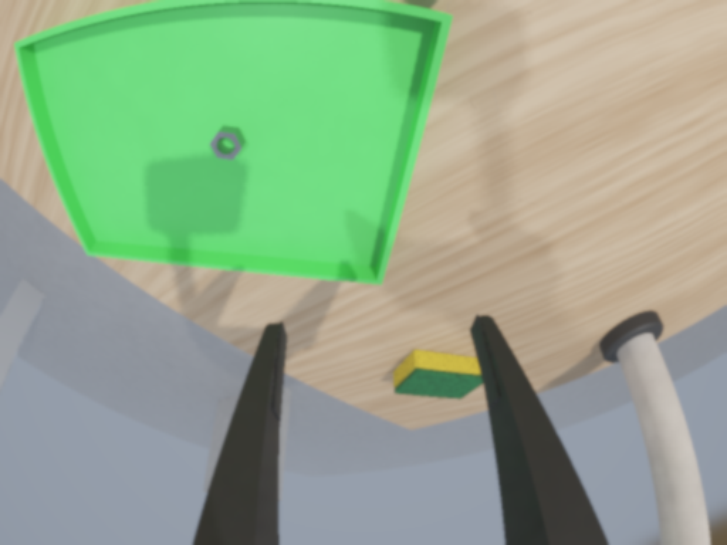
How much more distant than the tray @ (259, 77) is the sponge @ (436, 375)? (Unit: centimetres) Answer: roughly 17.8 centimeters
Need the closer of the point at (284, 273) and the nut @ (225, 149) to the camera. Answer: the nut @ (225, 149)
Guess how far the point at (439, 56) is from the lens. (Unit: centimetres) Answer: roughly 12.5 centimeters
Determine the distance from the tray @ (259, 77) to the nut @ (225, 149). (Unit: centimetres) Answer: roughly 4.5 centimeters
